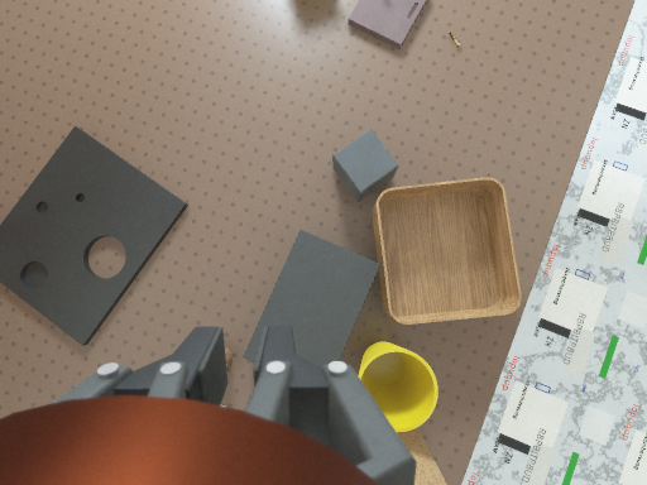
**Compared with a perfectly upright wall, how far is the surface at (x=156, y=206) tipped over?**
90°

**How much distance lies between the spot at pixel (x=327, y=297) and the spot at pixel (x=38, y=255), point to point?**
0.347 m

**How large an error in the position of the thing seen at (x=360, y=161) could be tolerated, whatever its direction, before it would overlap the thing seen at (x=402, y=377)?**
0.156 m

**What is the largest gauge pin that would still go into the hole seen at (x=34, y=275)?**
0.034 m

